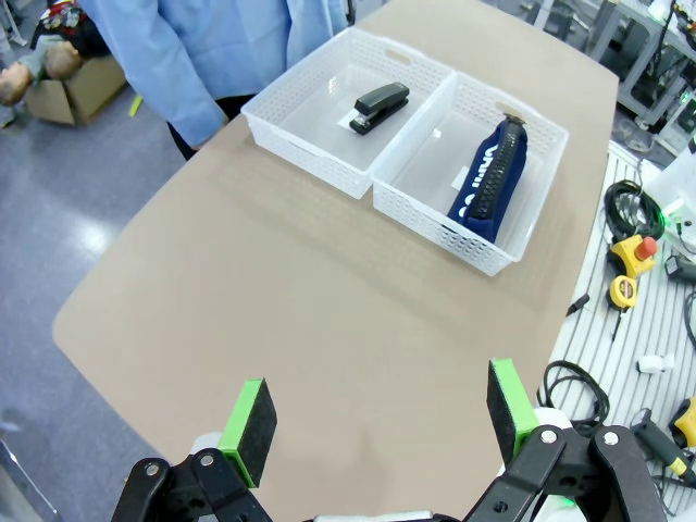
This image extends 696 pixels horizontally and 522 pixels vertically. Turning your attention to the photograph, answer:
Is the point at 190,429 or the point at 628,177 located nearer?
the point at 190,429

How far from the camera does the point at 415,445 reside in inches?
16.51

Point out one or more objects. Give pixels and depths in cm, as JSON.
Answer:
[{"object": "grey floor", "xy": [65, 218], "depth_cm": 154.5}]

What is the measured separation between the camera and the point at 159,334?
0.453 meters

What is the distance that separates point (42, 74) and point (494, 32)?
2.254 m

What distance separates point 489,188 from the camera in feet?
1.545

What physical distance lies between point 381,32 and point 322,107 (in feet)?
0.940

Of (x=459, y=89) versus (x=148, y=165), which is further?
(x=148, y=165)

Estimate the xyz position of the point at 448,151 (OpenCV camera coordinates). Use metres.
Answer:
(0.156, -0.186, 0.603)

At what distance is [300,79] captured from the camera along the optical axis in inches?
23.15

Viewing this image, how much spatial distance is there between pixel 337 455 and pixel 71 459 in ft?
4.520

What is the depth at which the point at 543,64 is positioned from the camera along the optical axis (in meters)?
0.754

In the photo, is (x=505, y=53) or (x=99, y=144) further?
(x=99, y=144)

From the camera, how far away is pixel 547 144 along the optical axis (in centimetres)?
58.3

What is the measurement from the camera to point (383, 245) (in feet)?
1.723

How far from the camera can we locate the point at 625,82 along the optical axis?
1.597 metres

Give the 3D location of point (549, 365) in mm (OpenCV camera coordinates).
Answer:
(336, 167, 598)

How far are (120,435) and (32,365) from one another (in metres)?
0.548
